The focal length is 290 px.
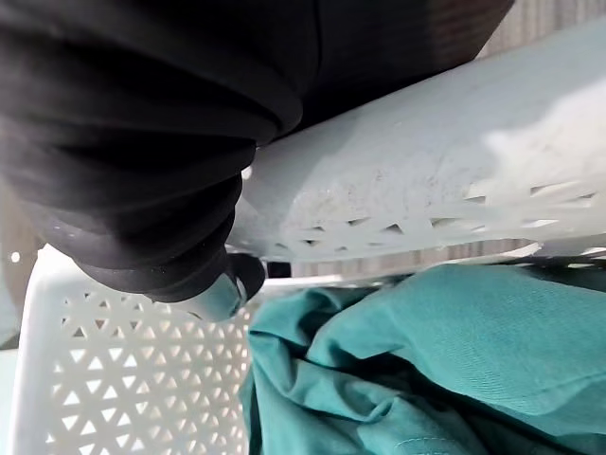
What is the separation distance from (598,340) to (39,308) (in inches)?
7.34

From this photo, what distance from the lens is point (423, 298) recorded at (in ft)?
0.337

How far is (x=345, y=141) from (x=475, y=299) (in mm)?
68

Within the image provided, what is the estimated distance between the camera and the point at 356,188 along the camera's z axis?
0.230 ft

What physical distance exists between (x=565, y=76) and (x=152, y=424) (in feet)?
0.682

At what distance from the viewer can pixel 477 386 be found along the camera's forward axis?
0.092 meters

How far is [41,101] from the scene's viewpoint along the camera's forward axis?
0.033m

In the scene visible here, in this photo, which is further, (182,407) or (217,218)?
(182,407)

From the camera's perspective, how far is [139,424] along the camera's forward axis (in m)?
0.149

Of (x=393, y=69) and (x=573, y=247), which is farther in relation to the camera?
(x=573, y=247)

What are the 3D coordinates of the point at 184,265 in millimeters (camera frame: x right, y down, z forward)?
(-26, 6, 68)

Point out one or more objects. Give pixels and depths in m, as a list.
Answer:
- teal cloth (426, 359): 0.103 m

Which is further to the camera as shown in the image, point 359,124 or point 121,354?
point 121,354

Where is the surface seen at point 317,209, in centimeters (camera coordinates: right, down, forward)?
(0.6, -0.8, 7.9)

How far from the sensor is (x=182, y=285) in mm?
74

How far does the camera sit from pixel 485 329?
9.0 cm

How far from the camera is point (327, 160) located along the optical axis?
7.1 centimetres

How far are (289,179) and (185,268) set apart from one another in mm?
35
